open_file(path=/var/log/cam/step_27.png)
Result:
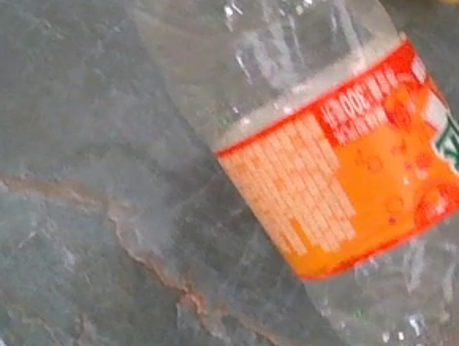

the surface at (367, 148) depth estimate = 5.5 inches.
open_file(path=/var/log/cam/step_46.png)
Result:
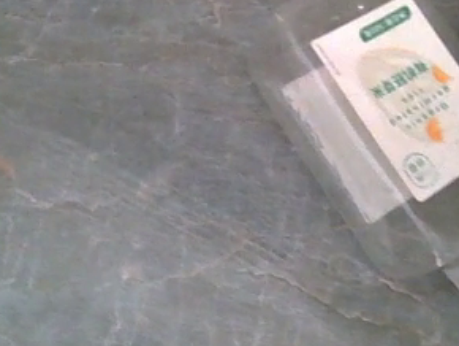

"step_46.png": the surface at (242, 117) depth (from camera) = 12.6 inches.
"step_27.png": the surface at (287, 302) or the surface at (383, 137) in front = The surface at (383, 137).
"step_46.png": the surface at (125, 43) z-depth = 12.7 inches.
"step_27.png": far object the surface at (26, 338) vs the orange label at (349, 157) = The surface at (26, 338).
